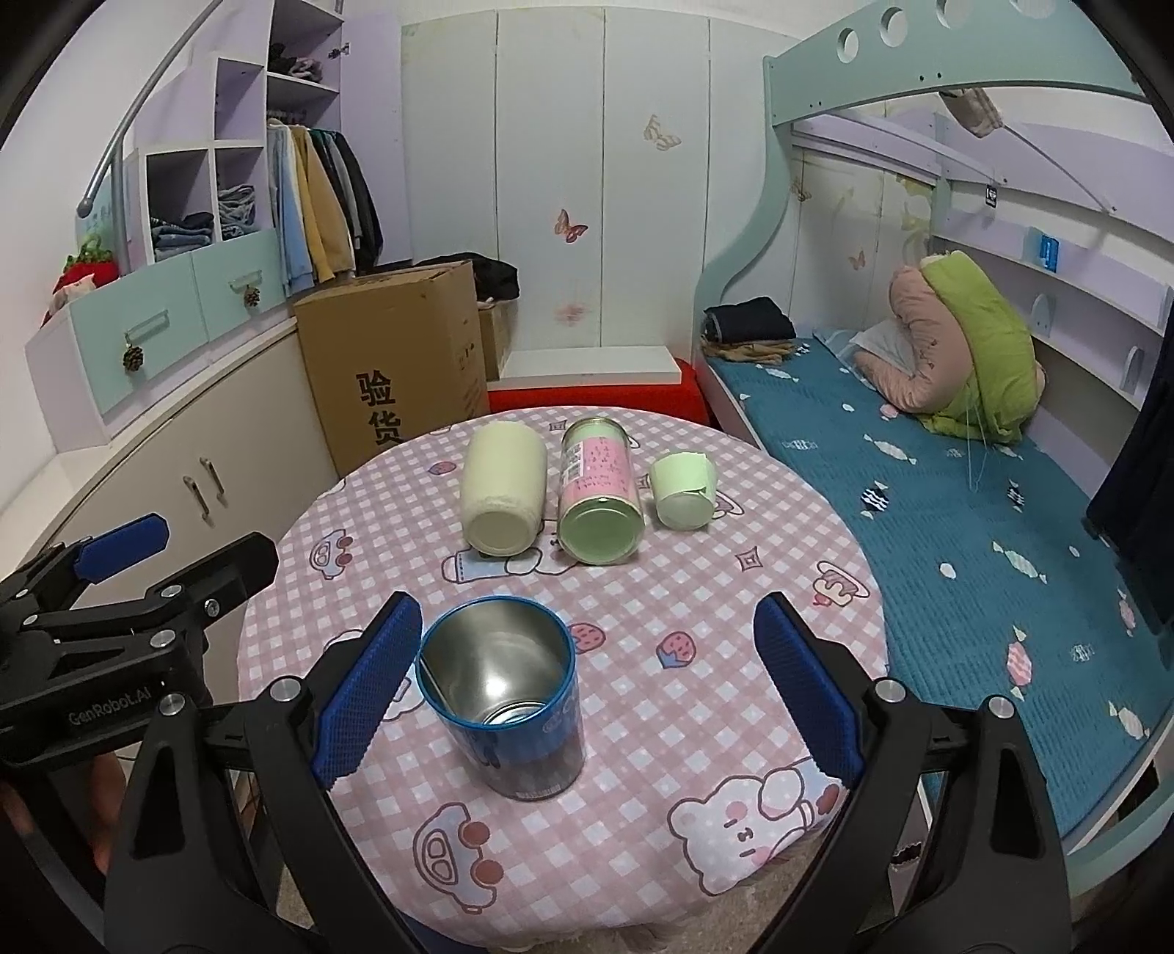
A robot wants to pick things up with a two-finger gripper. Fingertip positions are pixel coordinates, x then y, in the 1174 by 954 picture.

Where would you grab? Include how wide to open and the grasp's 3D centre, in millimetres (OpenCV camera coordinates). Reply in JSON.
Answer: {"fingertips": [[555, 481], [643, 487]], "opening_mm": 78, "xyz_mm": [9, 10, 397]}

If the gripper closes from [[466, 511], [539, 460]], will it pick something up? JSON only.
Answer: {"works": false, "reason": "too_narrow"}

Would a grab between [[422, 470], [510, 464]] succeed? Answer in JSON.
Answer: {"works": false, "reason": "finger_hits_object"}

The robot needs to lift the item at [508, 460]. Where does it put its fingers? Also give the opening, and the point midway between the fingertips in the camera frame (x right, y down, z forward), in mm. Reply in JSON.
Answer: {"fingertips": [[454, 487], [556, 481]], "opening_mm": 90, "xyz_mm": [-72, 10, 385]}

